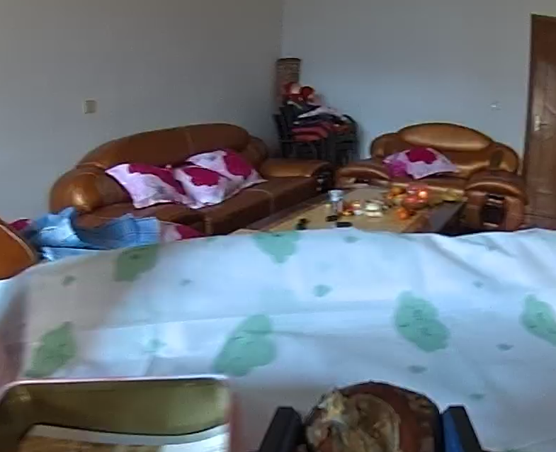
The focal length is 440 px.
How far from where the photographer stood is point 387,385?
10.7 centimetres

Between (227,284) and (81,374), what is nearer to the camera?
(81,374)

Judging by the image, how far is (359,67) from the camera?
4258mm

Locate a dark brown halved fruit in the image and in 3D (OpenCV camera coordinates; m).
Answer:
(370, 451), at (0.021, 0.054, 0.091)

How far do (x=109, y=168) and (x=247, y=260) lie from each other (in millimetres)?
2385

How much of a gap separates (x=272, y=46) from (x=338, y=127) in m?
1.25

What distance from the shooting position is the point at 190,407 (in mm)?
227

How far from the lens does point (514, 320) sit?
339 millimetres

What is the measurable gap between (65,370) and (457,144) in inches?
148.40

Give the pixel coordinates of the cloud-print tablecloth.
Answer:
(382,307)

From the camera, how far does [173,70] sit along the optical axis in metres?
3.29

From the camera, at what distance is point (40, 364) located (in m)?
0.32

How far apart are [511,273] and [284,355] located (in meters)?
0.23

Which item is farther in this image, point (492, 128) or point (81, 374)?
point (492, 128)

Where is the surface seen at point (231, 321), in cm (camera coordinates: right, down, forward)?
(-4.0, 7.7, 35.0)

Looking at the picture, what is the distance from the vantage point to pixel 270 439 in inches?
3.72

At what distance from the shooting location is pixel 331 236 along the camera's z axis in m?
0.40

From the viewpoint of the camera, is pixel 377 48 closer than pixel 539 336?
No

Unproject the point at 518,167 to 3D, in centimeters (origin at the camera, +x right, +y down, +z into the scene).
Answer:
(207.4, -59.7, 340.1)

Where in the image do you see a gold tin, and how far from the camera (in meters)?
(27,399), 0.222 meters
